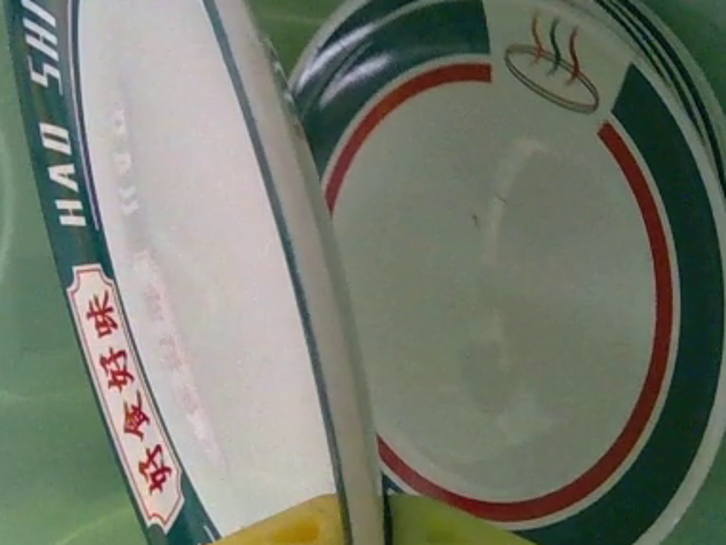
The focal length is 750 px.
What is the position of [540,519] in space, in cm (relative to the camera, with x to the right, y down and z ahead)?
(5.0, 7.0, 21.2)

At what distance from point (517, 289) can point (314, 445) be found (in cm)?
9.7

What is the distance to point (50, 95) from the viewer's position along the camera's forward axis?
188mm

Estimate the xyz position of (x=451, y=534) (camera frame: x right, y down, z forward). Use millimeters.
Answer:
(9, 28, 79)

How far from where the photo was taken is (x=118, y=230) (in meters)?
0.20

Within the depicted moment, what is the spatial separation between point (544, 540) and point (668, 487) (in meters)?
0.04

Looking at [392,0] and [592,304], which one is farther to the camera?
[392,0]

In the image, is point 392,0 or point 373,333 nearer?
point 392,0

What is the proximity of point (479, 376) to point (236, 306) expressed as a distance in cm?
10.1

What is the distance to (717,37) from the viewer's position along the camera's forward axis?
210 mm

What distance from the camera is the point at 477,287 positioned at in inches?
9.19

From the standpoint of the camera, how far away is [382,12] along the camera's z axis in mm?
243

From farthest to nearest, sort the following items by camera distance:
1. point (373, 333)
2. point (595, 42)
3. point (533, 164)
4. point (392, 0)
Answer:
point (373, 333) → point (392, 0) → point (533, 164) → point (595, 42)

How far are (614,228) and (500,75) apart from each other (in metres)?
0.06

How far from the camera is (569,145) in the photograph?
0.664 ft

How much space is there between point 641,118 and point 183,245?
0.11 m

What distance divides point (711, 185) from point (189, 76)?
11.4cm

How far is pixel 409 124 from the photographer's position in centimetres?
24.7

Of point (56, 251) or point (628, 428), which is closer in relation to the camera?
point (628, 428)

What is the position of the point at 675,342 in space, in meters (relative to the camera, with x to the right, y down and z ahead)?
(0.074, 0.017, 0.178)

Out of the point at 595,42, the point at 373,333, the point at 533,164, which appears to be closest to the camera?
the point at 595,42

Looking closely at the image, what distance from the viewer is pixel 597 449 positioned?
199mm

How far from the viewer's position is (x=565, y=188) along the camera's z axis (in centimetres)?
20.5
